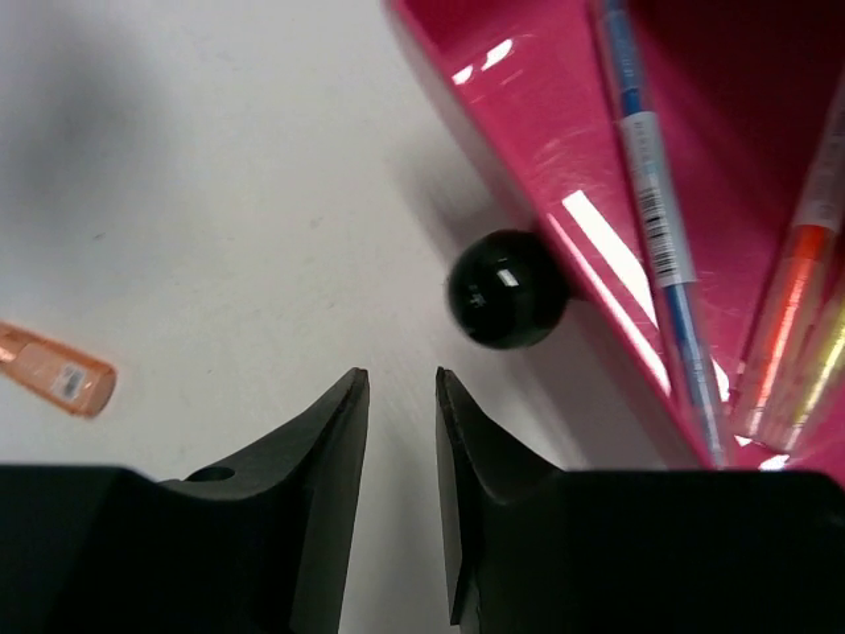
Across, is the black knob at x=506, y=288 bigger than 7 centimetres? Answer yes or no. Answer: no
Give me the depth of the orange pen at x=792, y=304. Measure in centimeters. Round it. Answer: 12 centimetres
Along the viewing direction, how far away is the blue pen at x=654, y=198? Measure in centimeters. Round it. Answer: 14 centimetres
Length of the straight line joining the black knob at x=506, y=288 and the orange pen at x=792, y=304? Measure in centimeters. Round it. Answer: 7 centimetres
